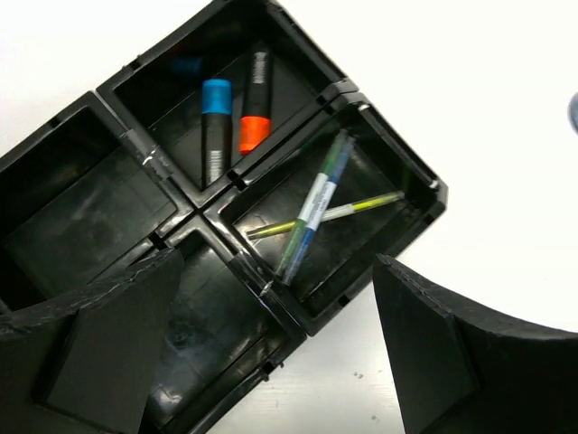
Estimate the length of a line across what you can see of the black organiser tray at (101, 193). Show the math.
Actual size ≈ 23.7 cm
Edge pixels: (85, 95), (311, 335)
Apparent size = √((311 − 85)² + (335 − 95)²) = 330 px
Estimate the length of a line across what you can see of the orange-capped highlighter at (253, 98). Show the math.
Actual size ≈ 2.5 cm
Edge pixels: (243, 98), (270, 100)
Apparent size = √((270 − 243)² + (100 − 98)²) = 27 px
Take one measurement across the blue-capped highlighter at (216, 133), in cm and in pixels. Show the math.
Actual size ≈ 2.7 cm
Edge pixels: (201, 133), (231, 133)
Apparent size = 231 − 201 = 30 px
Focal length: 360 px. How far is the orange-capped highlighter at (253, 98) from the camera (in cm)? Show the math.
Depth = focal length × actual size ÷ apparent size = 360 × 2.5 ÷ 27 = 33.3 cm
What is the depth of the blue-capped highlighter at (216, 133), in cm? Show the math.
Depth = focal length × actual size ÷ apparent size = 360 × 2.7 ÷ 30 = 32.4 cm
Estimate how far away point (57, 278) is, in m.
0.313
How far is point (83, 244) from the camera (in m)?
0.317
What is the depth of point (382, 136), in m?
0.308
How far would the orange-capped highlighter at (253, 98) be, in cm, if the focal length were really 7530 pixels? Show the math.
Depth = focal length × actual size ÷ apparent size = 7530 × 2.5 ÷ 27 = 697.2 cm
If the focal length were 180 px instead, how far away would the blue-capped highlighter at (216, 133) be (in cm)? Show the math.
Depth = focal length × actual size ÷ apparent size = 180 × 2.7 ÷ 30 = 16.2 cm
